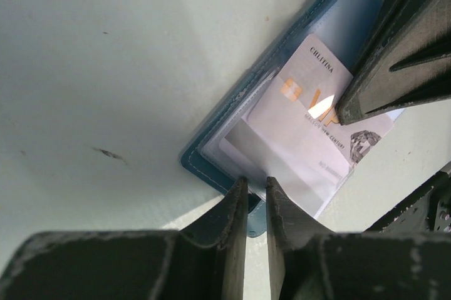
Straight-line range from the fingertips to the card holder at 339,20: 10.3 centimetres.
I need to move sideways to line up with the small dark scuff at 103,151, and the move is 6.4 centimetres to the left.
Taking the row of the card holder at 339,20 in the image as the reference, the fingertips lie below it.
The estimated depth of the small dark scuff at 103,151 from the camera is 11.2 centimetres.
